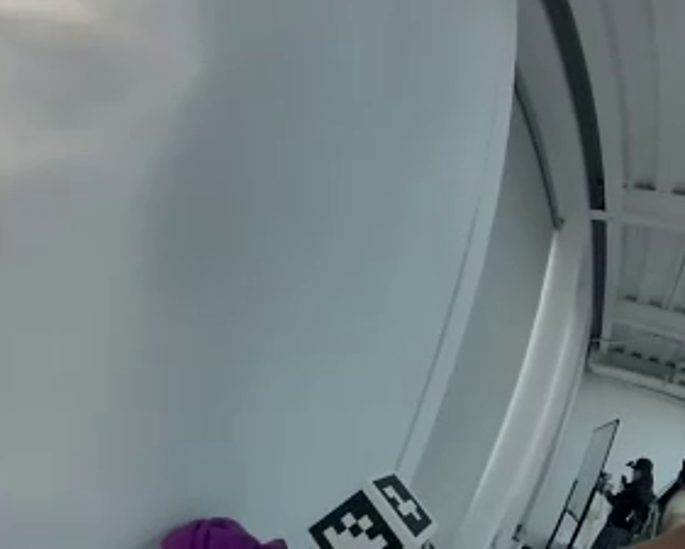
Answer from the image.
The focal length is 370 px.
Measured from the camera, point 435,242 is 24.1 inches away.
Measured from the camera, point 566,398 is 122.7 inches away.
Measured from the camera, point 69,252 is 8.4 inches away.
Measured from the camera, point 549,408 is 104.5 inches away.
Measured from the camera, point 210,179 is 11.9 inches away.
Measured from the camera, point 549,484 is 140.5 inches away.
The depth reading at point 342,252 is 17.2 inches.
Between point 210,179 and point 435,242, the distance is 15.6 inches.
